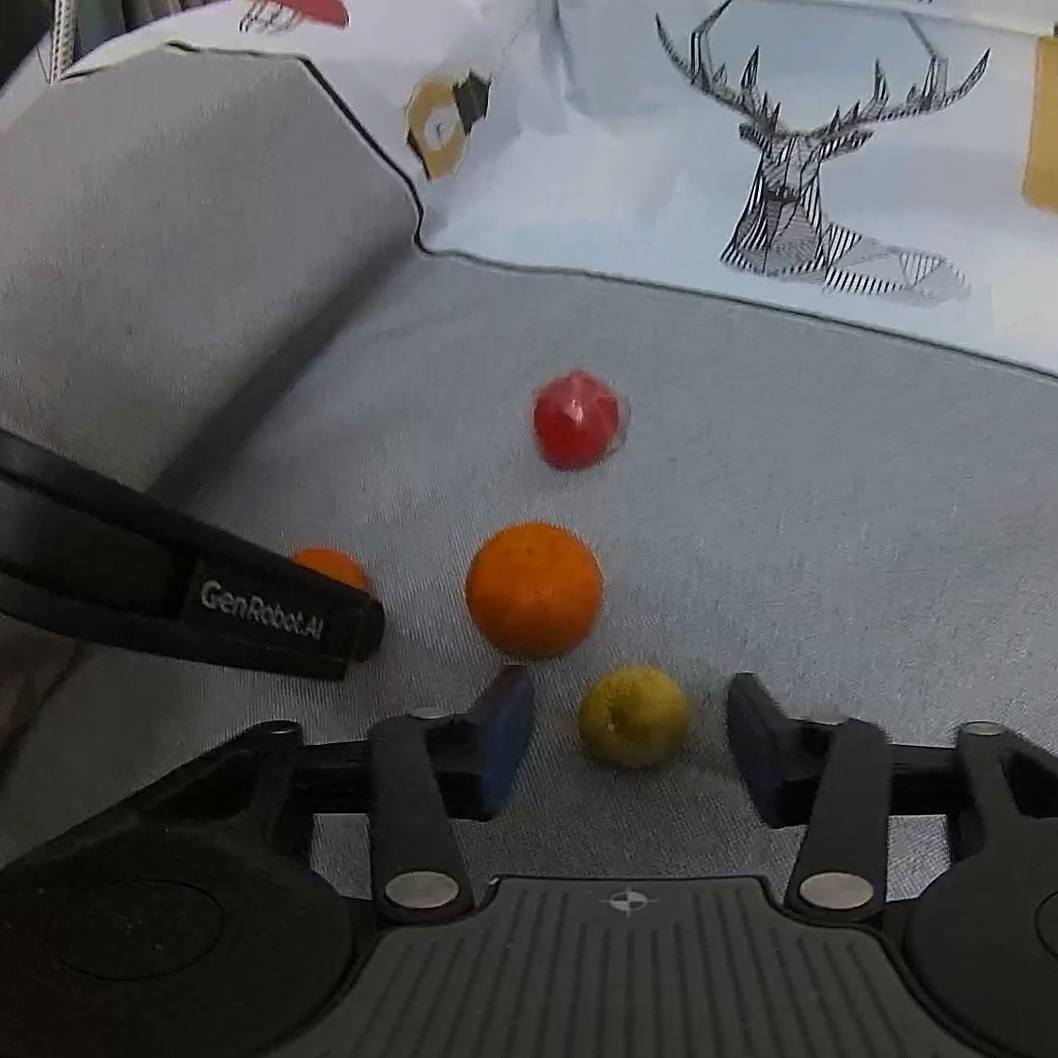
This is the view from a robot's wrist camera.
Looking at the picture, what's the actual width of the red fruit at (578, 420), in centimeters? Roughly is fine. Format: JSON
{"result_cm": 3}
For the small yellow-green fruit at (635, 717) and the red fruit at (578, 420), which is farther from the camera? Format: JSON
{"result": "red fruit"}
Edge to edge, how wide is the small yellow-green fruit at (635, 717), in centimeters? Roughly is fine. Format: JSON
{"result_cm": 3}
